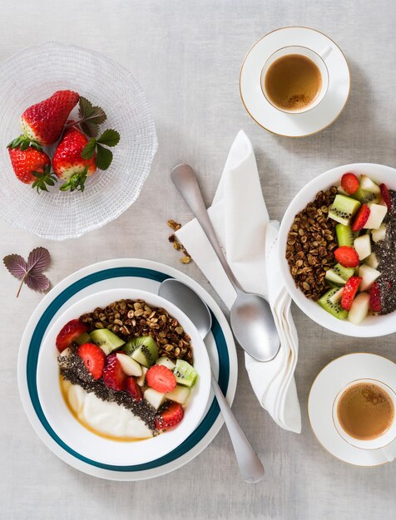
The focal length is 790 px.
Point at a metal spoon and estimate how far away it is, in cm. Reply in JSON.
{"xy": [230, 419], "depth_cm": 78.9}
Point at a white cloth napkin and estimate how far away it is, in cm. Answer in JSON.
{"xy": [251, 272], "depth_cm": 80.5}
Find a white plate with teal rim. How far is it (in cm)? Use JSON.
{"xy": [124, 280], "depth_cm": 79.9}
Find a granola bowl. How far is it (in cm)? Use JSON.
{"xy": [88, 435], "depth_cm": 78.1}
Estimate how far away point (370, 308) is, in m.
0.756
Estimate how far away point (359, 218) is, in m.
0.746
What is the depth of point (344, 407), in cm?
81.2
